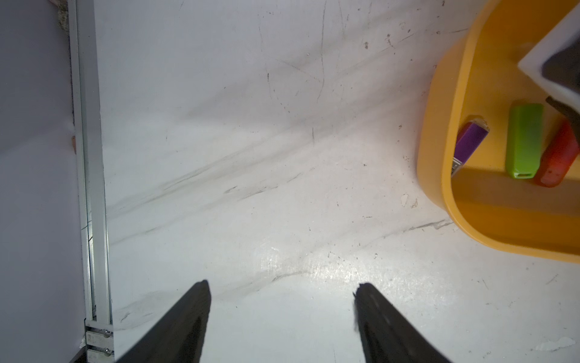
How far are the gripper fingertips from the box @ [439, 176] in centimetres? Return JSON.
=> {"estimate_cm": 12.4}
